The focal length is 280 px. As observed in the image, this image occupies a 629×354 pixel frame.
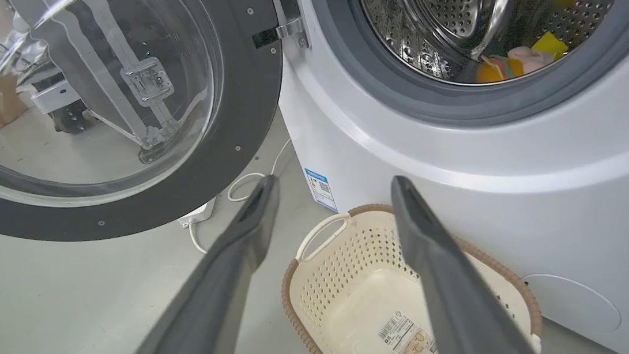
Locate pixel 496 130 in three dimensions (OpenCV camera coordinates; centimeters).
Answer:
(19.9, -5.1, 29.6)

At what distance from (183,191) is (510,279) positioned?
456 millimetres

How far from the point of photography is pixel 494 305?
0.202ft

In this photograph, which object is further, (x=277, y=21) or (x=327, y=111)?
(x=327, y=111)

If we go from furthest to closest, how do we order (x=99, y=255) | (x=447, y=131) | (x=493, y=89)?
1. (x=99, y=255)
2. (x=447, y=131)
3. (x=493, y=89)

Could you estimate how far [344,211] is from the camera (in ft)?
2.054

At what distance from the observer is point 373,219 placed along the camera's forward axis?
0.492 meters

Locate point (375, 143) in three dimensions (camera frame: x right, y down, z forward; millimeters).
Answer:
(95, -52, 439)

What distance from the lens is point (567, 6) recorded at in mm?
438

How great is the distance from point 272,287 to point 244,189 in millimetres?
369

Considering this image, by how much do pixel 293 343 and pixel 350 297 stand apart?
0.127 meters

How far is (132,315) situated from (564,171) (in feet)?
2.681

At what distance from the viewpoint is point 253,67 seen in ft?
1.276

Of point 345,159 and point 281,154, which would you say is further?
point 281,154

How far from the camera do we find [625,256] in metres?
0.258

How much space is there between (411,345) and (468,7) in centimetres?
65.4

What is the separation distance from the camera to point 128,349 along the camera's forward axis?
1.901 feet

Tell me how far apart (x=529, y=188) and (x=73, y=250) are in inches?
45.65

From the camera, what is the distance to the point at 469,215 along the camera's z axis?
0.375m

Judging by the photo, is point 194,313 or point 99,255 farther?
point 99,255

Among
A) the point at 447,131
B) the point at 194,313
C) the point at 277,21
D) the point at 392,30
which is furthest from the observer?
the point at 392,30

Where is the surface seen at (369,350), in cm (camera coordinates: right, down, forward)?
(8.9, 27.9, 45.4)

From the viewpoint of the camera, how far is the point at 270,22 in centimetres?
37.4
